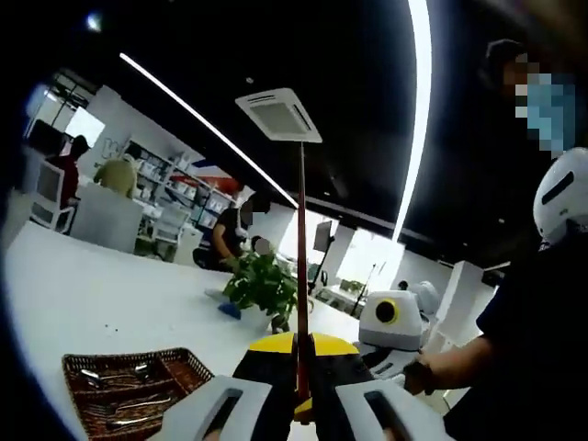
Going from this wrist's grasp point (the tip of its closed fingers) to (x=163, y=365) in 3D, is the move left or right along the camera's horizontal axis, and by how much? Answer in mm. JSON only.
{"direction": "left", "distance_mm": 310}

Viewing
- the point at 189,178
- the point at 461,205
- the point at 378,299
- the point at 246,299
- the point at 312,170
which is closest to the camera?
the point at 378,299

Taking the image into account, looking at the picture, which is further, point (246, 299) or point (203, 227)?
point (203, 227)

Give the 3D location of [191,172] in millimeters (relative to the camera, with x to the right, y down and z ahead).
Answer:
(-3291, -1953, 4663)

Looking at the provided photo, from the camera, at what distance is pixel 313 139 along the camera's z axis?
2.254m

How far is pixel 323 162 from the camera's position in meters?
3.436

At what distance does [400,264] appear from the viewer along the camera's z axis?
16.151ft

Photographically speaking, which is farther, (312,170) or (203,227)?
(203,227)

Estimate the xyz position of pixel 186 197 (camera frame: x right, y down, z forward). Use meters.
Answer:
(-3.276, -1.185, 4.554)

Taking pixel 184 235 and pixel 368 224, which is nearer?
pixel 184 235

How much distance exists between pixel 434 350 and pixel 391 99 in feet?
14.443

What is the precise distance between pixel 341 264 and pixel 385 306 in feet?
18.422

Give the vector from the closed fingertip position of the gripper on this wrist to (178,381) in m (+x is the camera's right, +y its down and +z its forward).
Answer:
(-0.289, 0.275, 0.159)

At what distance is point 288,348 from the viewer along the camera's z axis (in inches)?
3.37

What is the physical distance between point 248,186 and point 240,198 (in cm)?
52.7

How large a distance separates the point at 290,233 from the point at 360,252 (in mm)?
2327

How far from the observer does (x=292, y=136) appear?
2.340 meters

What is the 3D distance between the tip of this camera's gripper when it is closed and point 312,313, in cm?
139.8

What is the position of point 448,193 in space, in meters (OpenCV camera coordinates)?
(2.242, -0.731, 2.382)

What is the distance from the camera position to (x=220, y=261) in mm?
1403

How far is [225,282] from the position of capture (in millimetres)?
1210

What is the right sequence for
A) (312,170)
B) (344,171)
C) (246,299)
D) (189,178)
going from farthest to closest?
(189,178)
(312,170)
(344,171)
(246,299)

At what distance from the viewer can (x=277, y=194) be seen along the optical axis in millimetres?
6499

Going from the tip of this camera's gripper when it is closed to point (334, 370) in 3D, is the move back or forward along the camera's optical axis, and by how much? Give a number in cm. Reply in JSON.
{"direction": "back", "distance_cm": 5.7}

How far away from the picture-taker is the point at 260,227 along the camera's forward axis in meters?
6.880

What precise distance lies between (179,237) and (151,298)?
7.611 feet

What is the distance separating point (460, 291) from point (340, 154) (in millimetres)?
3560
